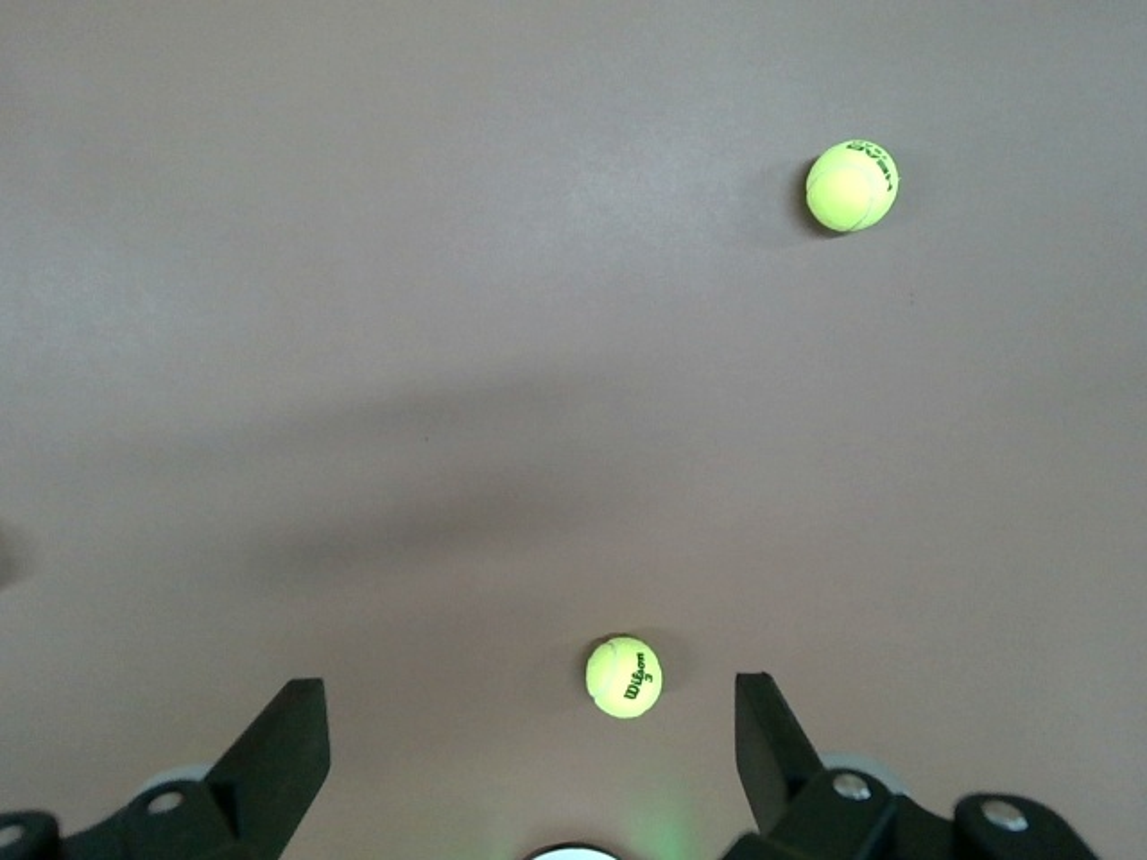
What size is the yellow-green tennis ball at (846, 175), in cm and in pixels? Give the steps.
Real span ≈ 6.5 cm
Edge pixels: (832, 147), (871, 224)
Span in pixels = √((871 − 832)² + (224 − 147)²) = 86 px
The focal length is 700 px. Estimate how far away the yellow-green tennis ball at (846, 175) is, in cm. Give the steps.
Depth = focal length × real span ÷ span in pixels = 700 × 6.5 ÷ 86 = 52.9 cm
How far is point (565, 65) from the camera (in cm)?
53.8
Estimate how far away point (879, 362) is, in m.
0.596
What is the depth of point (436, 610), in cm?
63.7
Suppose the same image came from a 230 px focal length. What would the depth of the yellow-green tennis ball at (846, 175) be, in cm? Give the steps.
Depth = focal length × real span ÷ span in pixels = 230 × 6.5 ÷ 86 = 17.4 cm
